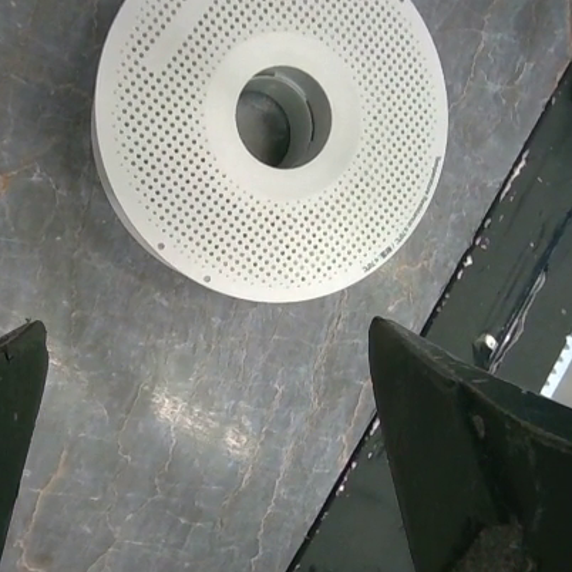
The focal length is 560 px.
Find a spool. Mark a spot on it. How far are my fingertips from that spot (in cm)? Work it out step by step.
Where the fingertips would meet: at (204, 336), depth: about 14.9 cm
Spool: at (272, 13), depth: about 29.0 cm
Ahead = object depth - fingertip depth = 29.0 - 14.9 = 14.1 cm
Right of the fingertips: about 3.3 cm
Down from the fingertips: about -15.0 cm
Straight-line distance = sqrt(ahead^2 + right^2 + down^2) = sqrt(14.1^2 + 3.3^2 + (-15.0)^2) = 20.8 cm
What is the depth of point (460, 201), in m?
0.403
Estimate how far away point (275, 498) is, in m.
0.388
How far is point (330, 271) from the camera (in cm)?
31.1
